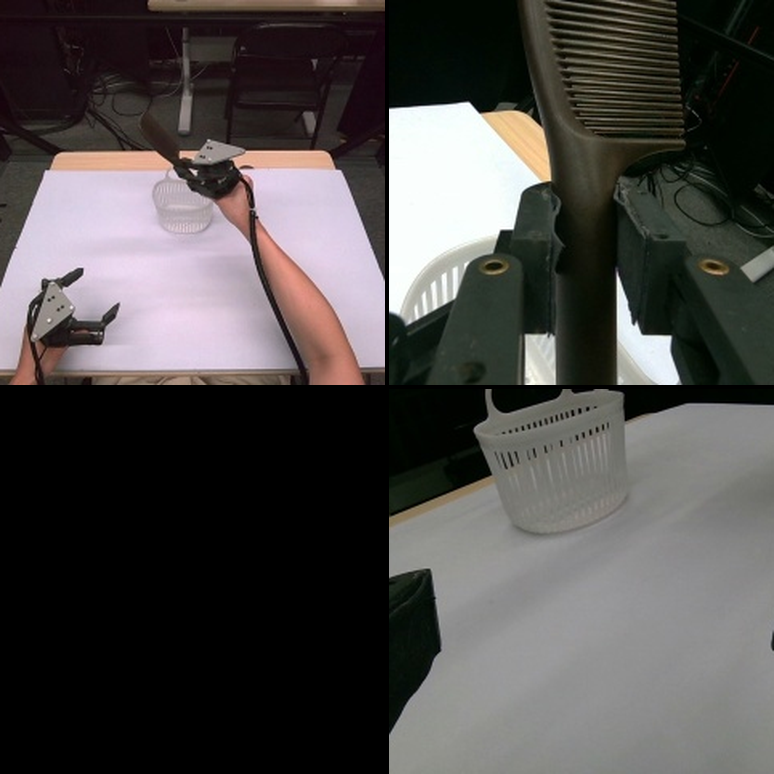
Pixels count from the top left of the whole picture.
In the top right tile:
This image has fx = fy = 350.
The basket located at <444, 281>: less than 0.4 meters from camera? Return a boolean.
True
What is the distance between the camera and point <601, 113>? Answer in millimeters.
I'd estimate 100 millimeters.
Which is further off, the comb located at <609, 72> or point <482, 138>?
That's point <482, 138>.
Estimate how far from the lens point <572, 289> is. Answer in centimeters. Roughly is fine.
I'd estimate 10 centimeters.
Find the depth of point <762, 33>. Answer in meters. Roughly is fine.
Looks like 1.56 meters.
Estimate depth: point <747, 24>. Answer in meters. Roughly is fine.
Depth: 1.66 meters.
